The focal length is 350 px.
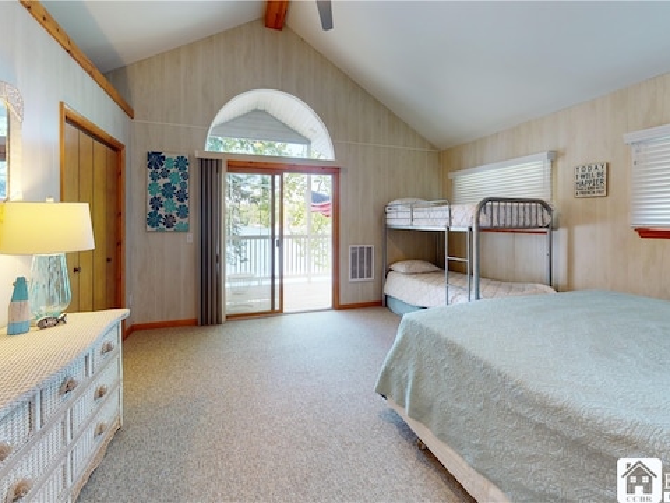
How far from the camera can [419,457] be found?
5.98 feet

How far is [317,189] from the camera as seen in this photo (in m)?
7.20

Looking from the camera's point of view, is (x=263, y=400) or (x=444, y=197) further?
(x=444, y=197)

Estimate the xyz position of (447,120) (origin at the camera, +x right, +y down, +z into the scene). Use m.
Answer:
(1.51, -1.74, 4.66)

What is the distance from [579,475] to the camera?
1014 mm

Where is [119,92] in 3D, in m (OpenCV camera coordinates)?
(-2.38, -1.76, 4.03)

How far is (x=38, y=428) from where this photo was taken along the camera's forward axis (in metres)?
1.27

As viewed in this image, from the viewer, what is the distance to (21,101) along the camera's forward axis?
1934 millimetres

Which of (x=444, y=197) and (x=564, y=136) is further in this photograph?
(x=444, y=197)

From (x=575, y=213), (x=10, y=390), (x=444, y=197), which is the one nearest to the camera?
(x=10, y=390)

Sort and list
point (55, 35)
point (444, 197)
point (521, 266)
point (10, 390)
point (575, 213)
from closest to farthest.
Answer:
1. point (10, 390)
2. point (55, 35)
3. point (575, 213)
4. point (521, 266)
5. point (444, 197)

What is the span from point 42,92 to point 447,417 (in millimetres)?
2918

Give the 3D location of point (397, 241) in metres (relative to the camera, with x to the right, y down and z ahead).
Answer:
(0.95, -0.16, 5.30)

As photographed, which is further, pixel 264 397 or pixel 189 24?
pixel 189 24

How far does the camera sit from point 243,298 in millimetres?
4718

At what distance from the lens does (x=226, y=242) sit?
455 cm

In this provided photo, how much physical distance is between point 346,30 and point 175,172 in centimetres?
260

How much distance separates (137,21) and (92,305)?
2.62 m

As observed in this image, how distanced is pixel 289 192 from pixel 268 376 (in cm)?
462

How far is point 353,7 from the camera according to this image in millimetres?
3661

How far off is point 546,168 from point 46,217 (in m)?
4.15

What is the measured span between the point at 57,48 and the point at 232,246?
2.59 m

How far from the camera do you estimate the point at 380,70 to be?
4.46 meters
